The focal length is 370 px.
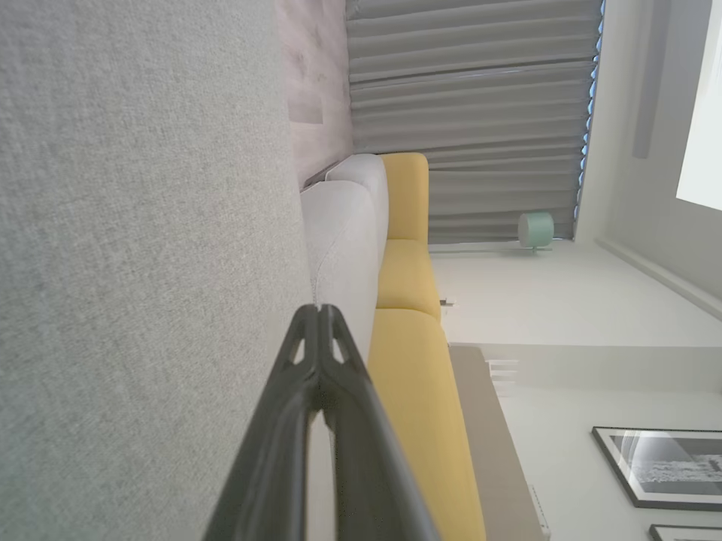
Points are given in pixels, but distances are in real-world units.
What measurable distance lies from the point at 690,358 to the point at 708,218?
104.2 cm

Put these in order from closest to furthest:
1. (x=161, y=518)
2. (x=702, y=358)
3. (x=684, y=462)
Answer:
(x=161, y=518), (x=684, y=462), (x=702, y=358)

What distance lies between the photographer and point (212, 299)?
0.622 ft

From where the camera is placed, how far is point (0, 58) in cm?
8.9

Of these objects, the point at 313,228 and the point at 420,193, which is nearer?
the point at 313,228

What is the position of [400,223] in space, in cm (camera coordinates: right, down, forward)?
(28.9, -35.3, 284.2)

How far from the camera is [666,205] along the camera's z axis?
283.3 centimetres

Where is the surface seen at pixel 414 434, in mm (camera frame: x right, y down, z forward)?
(149, 460, 1028)

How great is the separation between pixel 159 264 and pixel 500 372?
2123 mm

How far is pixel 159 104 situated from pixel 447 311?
2.366 m

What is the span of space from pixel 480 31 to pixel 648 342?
2671 millimetres

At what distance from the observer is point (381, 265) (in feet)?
7.171

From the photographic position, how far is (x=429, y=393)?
3.950ft

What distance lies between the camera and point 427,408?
3.719ft

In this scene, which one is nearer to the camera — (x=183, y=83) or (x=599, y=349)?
(x=183, y=83)

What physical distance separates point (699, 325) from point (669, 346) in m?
0.345

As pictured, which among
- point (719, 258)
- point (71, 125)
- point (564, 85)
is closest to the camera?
point (71, 125)

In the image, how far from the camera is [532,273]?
2959mm

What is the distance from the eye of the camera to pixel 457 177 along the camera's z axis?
11.763 ft

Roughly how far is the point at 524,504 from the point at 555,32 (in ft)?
11.388

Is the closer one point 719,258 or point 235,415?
point 235,415

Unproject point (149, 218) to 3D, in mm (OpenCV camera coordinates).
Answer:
(-89, -22, 145)

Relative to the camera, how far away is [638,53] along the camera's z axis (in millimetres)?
3079
